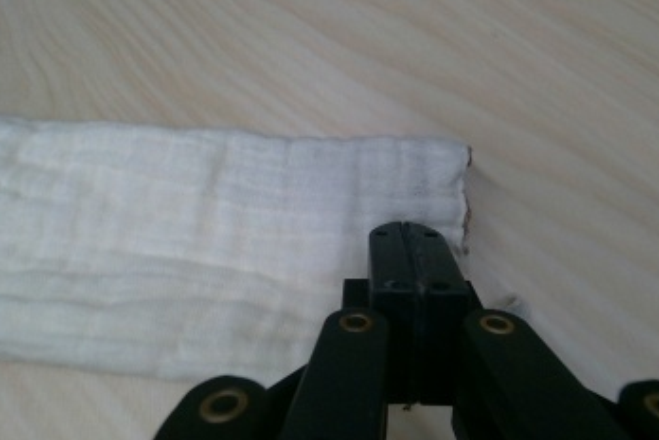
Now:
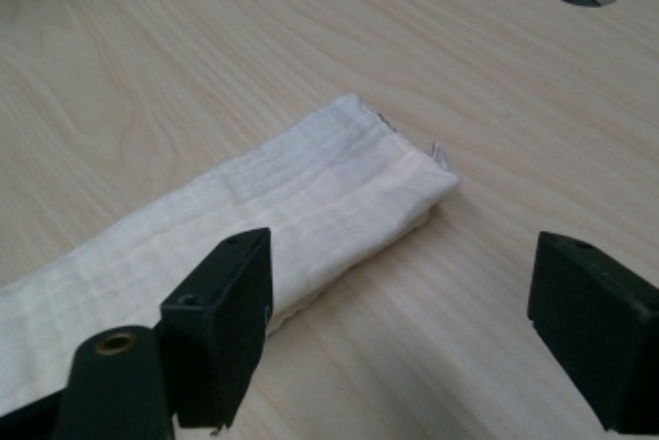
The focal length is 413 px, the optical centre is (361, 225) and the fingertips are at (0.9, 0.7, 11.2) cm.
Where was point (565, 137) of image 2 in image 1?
[569, 63]
